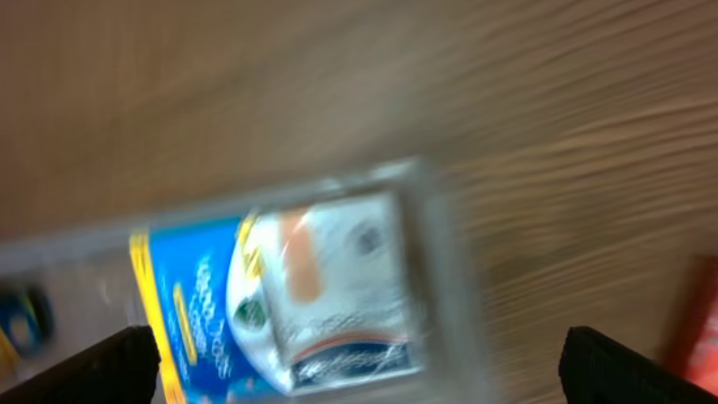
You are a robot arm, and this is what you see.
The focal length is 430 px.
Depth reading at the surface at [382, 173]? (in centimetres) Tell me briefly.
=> 28.6 centimetres from the camera.
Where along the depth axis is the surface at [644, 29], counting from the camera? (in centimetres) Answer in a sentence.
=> It's roughly 27.5 centimetres from the lens.
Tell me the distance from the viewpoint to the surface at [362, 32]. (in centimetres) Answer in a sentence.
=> It's 28.1 centimetres away.
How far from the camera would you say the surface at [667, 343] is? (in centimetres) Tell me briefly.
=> Close to 28.6 centimetres.
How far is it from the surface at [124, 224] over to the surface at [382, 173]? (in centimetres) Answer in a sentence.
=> My estimate is 18.3 centimetres.
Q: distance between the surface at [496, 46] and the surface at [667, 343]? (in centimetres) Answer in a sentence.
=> It's about 22.9 centimetres.
